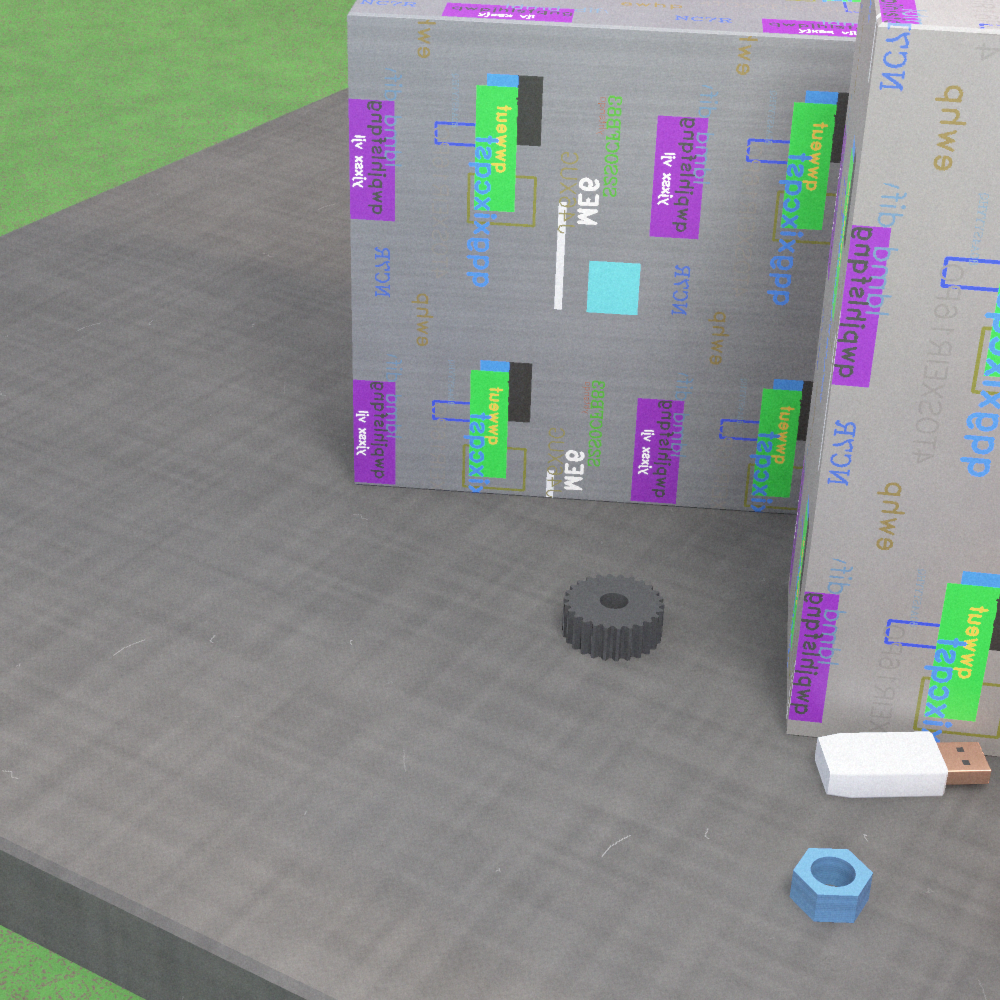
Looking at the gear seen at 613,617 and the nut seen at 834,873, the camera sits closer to the nut.
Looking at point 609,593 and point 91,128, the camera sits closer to point 609,593.
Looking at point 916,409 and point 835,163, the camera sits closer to point 916,409.
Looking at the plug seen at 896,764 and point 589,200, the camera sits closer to the plug seen at 896,764.
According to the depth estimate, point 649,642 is 513 millimetres from the camera.
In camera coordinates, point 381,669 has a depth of 506 millimetres.
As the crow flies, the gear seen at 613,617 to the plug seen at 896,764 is 91 millimetres.
